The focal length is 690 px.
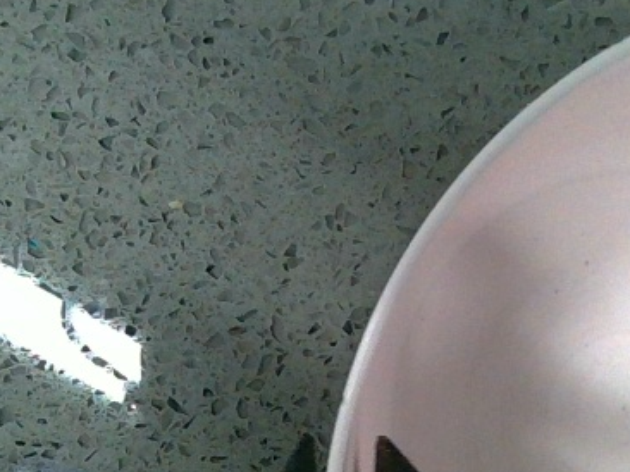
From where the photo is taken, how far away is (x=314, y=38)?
0.116m

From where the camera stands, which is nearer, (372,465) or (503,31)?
(372,465)

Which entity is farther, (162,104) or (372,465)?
(162,104)

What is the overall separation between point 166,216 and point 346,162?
3.1cm

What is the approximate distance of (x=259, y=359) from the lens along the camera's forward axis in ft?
0.375

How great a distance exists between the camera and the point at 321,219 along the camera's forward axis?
11.6cm

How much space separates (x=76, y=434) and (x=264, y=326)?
0.037m

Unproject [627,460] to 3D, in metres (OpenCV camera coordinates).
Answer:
(0.056, 0.040, 0.122)

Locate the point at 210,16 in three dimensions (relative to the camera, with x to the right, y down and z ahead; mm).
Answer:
(-17, -35, 114)

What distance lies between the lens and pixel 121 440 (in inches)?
4.41

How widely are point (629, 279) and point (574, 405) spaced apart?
0.024 meters

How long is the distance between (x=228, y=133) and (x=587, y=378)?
0.075 metres

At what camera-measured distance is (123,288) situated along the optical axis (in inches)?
4.42

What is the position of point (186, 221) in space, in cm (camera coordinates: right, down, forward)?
(-2.1, -0.2, 11.3)

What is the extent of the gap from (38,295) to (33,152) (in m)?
0.023

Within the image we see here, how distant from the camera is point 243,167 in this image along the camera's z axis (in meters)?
0.114

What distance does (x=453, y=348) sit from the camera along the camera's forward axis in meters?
0.113

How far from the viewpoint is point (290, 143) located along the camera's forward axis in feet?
0.377

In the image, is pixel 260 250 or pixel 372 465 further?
pixel 260 250

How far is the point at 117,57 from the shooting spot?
0.112 m

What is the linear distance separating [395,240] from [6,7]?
0.242 ft
